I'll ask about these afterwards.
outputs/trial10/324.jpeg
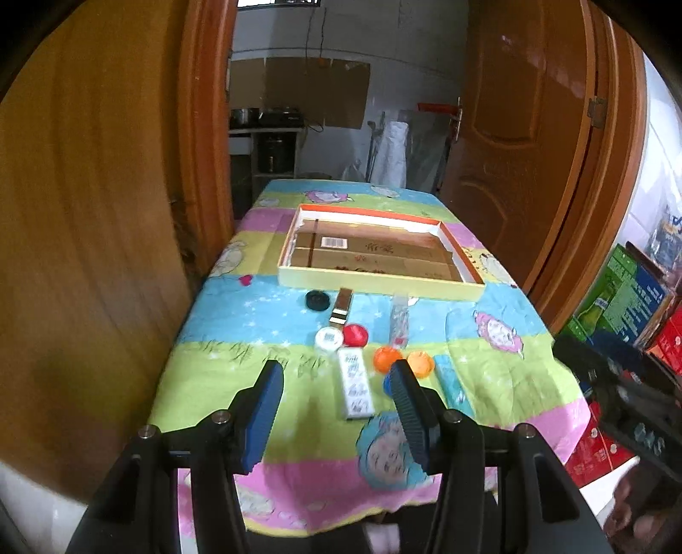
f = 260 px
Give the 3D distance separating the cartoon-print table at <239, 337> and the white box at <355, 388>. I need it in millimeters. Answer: It comes to 136 millimeters.
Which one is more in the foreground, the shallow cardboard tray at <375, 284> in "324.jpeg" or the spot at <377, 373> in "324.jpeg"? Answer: The spot at <377, 373> in "324.jpeg", it seems.
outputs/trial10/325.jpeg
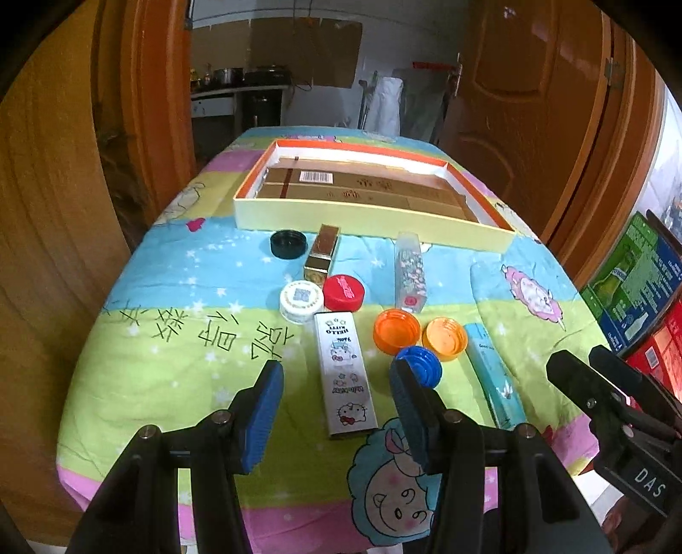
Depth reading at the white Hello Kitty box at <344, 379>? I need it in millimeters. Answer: Somewhere near 137 millimeters.
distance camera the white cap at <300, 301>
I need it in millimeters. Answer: It's roughly 170 millimeters from the lens.
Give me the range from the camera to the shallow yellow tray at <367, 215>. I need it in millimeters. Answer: 227 millimeters from the camera.
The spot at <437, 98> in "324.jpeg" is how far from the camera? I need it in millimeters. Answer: 1765 millimeters, roughly.
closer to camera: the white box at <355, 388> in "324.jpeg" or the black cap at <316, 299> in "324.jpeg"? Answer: The white box is nearer the lens.
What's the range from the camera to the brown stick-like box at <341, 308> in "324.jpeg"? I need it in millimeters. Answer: That's 305 millimeters.
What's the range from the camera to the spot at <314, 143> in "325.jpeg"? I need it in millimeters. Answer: I'd say 370 millimeters.
